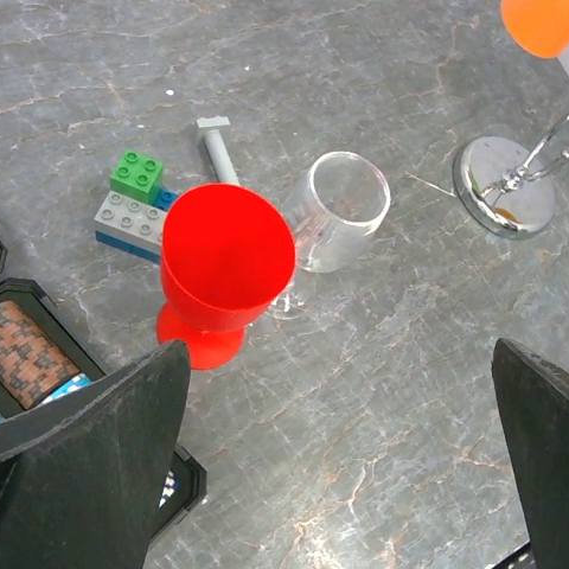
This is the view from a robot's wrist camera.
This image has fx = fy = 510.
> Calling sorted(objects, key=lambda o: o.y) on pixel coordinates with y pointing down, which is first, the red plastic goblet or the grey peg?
the grey peg
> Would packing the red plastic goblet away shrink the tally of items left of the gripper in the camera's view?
yes
